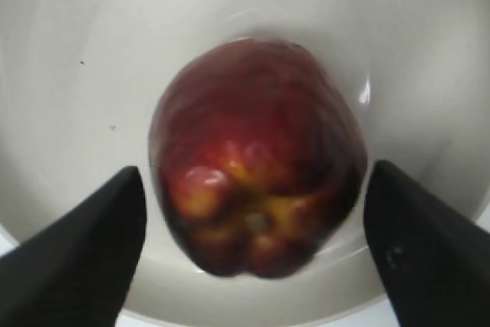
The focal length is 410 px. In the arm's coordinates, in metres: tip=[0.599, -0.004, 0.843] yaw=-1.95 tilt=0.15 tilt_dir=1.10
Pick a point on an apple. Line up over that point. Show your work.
Apple: at (258, 156)
Spot straight below the gripper: (257, 197)
Offset right in the picture ≈ 0.002 m
Offset up in the picture ≈ 0.027 m
Picture right, in the arm's axes = (cos(yaw), sin(yaw)) = (cos(-1.95), sin(-1.95)) = (-0.370, -0.929)
Picture up, in the arm's axes = (-sin(yaw), cos(yaw)) = (0.929, -0.370)
Move = offset right × picture right + offset up × picture up = 0.002 × (-0.370, -0.929) + 0.027 × (0.929, -0.370) = (0.024, -0.012) m
New position = tip + move = (0.599, -0.004) + (0.024, -0.012) = (0.623, -0.016) m
Length of the move = √(0.024² + (-0.012)²) = 0.027 m
Lined up to begin with (within 0.02 m)? 0.027 ≥ 0.02, so no
